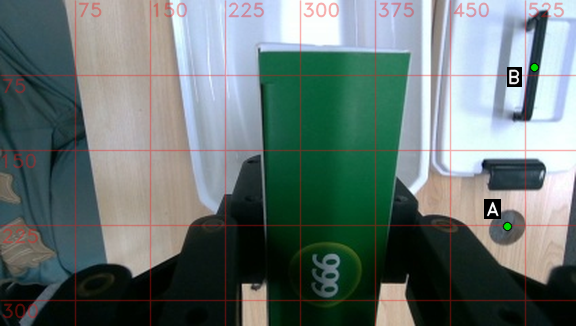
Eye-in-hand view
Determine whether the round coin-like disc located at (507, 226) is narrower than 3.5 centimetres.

no

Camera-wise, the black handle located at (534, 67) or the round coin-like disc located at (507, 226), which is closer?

black handle

